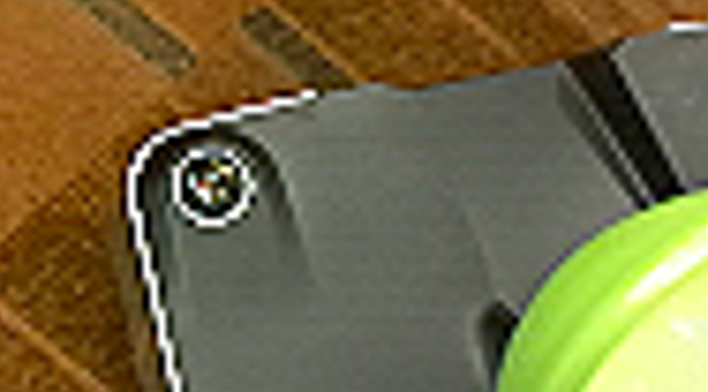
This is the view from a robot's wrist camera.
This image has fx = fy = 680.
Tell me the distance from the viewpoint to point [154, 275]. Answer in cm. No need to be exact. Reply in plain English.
The camera sees point [154, 275] at a depth of 44 cm.
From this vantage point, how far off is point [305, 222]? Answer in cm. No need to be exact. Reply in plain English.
The estimated depth of point [305, 222] from the camera is 48 cm.
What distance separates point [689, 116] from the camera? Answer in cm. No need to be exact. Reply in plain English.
The camera sees point [689, 116] at a depth of 59 cm.
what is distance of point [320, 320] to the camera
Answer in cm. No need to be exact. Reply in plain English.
In this image, the depth of point [320, 320] is roughly 46 cm.
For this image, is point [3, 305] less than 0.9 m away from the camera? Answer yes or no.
yes
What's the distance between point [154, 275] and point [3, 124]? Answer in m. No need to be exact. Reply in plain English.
The segment joining point [154, 275] and point [3, 124] has a length of 0.39 m.
